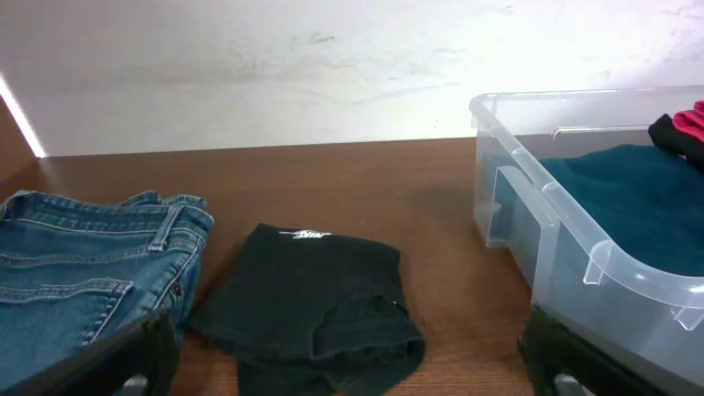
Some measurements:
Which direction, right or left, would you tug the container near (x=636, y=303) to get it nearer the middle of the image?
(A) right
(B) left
B
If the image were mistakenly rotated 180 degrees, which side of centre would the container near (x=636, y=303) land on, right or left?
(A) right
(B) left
B
